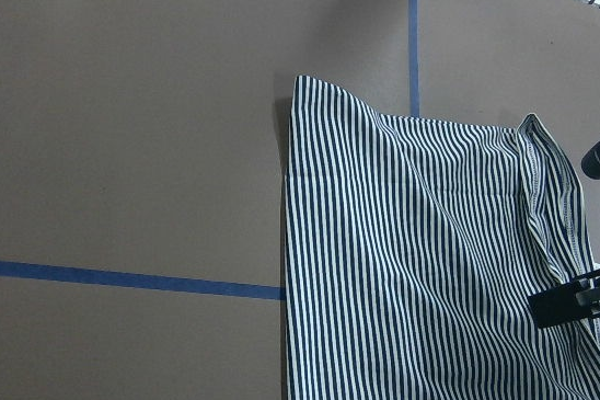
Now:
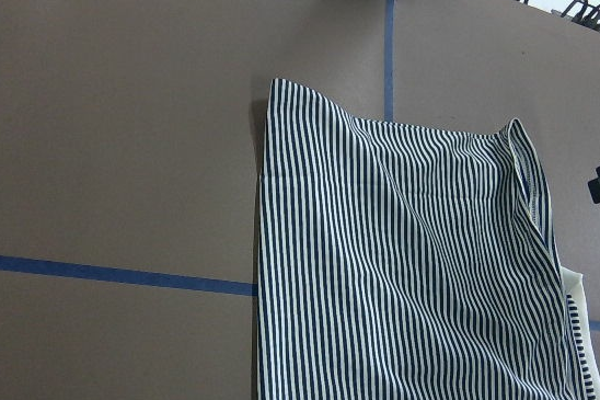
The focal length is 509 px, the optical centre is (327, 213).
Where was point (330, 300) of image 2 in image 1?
[359, 304]
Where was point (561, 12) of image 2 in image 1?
[588, 0]
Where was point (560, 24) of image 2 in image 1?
[587, 12]
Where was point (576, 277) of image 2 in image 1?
out of view
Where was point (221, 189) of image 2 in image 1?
[246, 190]
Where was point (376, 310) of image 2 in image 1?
[407, 313]
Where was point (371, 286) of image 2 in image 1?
[402, 289]
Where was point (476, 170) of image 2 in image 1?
[507, 165]
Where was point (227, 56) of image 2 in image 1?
[249, 54]
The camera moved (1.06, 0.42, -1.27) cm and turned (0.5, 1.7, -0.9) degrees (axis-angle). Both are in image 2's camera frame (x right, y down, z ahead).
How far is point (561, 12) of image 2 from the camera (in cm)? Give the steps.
Match in image 1: (588, 0)
Lens distortion: small
With the camera's turn undone = (588, 0) rotated by (-0.5, -1.7, 0.9) degrees = (572, 12)
Disparity in x = 572 - 561 = 11 px
Pixels from centre = 572 - 327 = 245 px
Depth = (focal length * move right - pixels from centre * move ahead) / disparity = (509 * 1.06 - 245 * (-1.27)) / 11 = (539.54 - (-311.15)) / 11 = 850.69 / 11 = 77.3 cm
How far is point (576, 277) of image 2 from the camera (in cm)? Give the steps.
Match in image 1: out of view, so can't triangulate
Estimated depth ~ 53.1 cm
